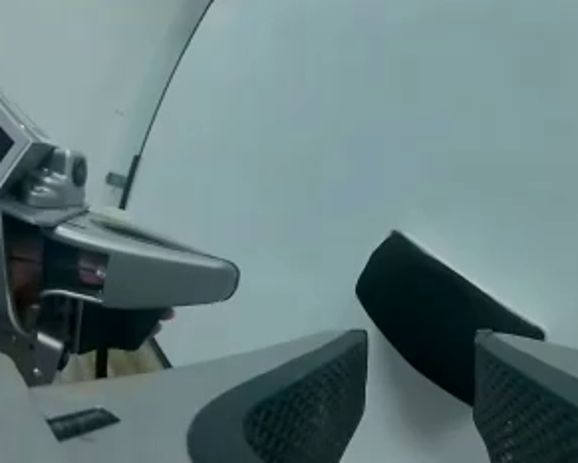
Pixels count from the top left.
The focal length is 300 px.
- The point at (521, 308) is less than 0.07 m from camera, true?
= No.
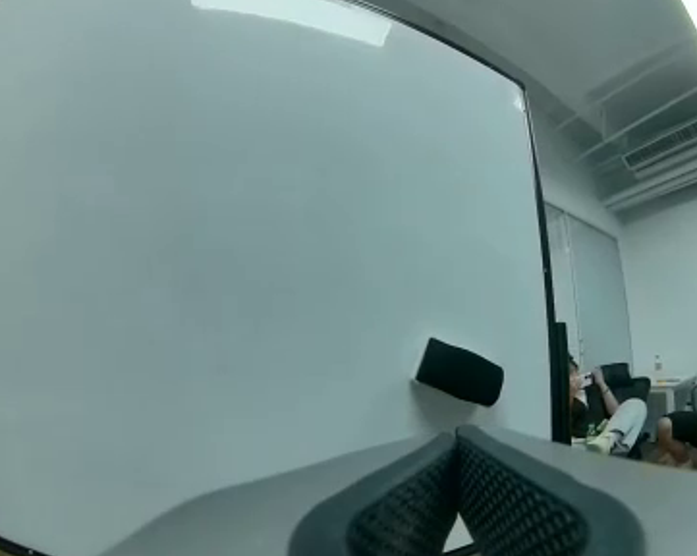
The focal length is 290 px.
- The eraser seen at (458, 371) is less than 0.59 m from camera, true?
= Yes.
